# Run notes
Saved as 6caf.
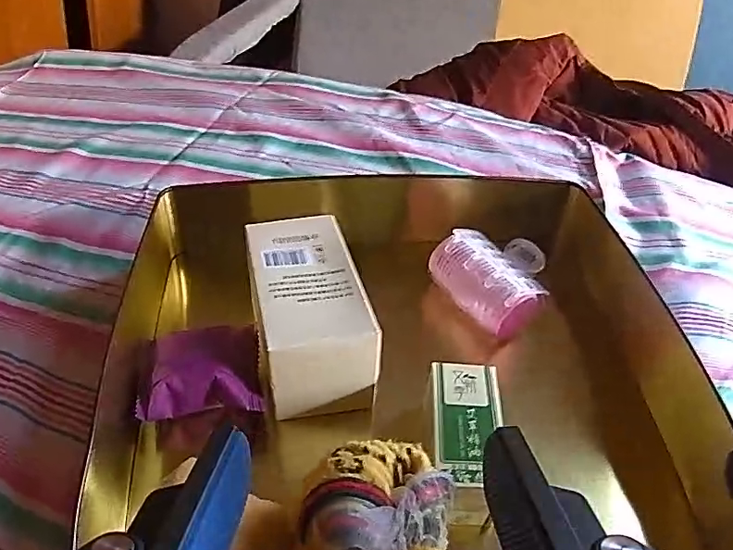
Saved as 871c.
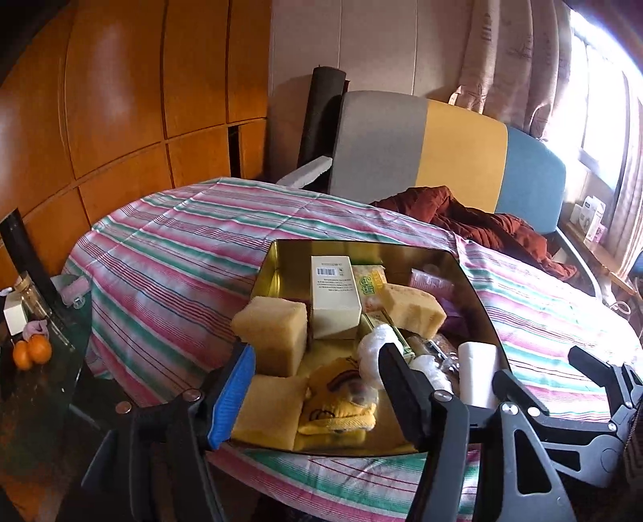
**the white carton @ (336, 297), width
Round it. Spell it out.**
five centimetres

